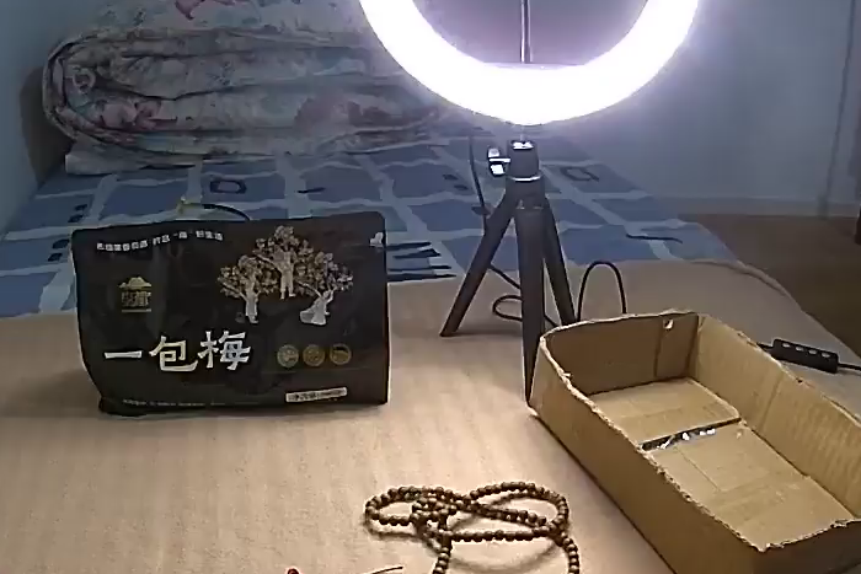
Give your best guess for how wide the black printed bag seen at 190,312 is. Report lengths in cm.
14.1 cm
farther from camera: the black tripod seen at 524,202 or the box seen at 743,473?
the black tripod
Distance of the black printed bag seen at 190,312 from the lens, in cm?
56.0 cm
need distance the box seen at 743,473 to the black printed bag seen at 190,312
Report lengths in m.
0.423 m
